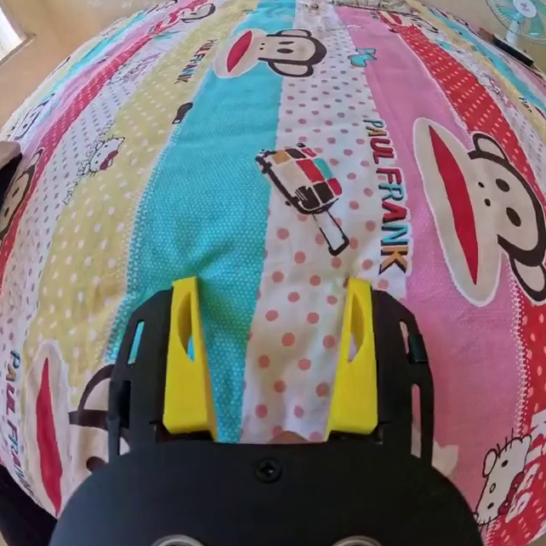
(1) How far is point 312,324 from where the picture was taken? Roughly is fine. Answer in a sentence.
Solution: From the lens, point 312,324 is about 14 cm away.
(2) Point 457,432 or point 109,250: which one is nearer the camera? Answer in a sentence.
Solution: Out of point 457,432 and point 109,250, closest to the camera is point 457,432.
(3) How much farther than point 439,218 is point 91,152 from the camera? Roughly is fine. Answer in a sentence.
Solution: Behind point 439,218, at a greater camera distance, sits point 91,152, by 6 cm.
(4) Estimate the camera's range to point 171,110. Roughly is fine. Answer in a sentence.
Solution: The distance from the camera to point 171,110 is 23 cm.
